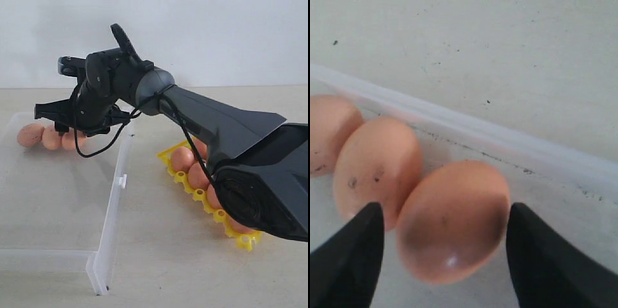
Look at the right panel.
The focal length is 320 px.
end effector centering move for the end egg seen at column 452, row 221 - 2 millimetres to the right, then 5 millimetres up
